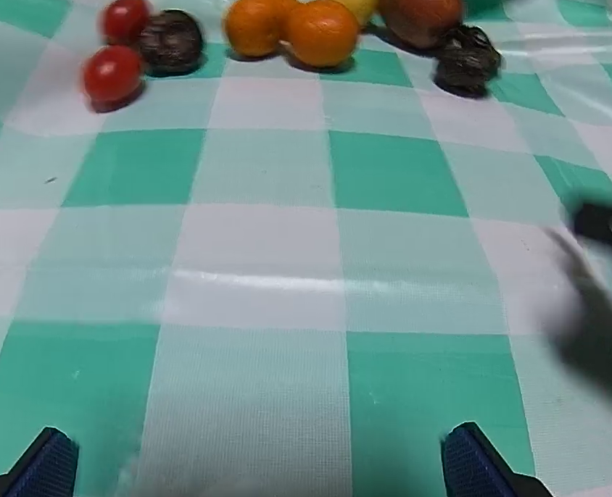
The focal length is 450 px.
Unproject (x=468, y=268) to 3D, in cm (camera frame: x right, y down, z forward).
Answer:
(6.0, 0.6, 15.8)

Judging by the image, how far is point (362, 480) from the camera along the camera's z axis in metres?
0.106

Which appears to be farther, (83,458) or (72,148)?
(72,148)

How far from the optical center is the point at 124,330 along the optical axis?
13.0 centimetres

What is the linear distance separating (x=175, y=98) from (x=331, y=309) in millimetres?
153

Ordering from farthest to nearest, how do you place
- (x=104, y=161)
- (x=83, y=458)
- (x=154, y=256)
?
(x=104, y=161) → (x=154, y=256) → (x=83, y=458)

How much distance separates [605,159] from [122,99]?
0.929 ft

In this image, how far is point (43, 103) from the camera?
0.667 ft

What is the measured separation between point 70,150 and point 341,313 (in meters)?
0.151

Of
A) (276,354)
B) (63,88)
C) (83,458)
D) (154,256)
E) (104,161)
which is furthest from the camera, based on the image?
(63,88)

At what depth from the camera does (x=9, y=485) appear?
0.224ft

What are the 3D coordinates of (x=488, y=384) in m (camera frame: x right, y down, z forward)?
(0.058, 0.040, 0.127)

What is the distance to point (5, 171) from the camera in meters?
0.179

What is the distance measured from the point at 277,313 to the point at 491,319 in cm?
7.3

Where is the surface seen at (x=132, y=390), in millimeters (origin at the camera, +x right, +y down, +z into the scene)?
(-50, 40, 117)

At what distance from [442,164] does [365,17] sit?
0.515 feet

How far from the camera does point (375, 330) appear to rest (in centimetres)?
13.7

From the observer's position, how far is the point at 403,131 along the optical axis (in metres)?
0.217

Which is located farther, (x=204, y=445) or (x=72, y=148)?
(x=72, y=148)

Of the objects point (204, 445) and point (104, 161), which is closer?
point (204, 445)

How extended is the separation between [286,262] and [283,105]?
107 mm

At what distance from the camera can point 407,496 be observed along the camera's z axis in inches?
4.05

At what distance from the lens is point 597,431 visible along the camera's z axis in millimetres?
117
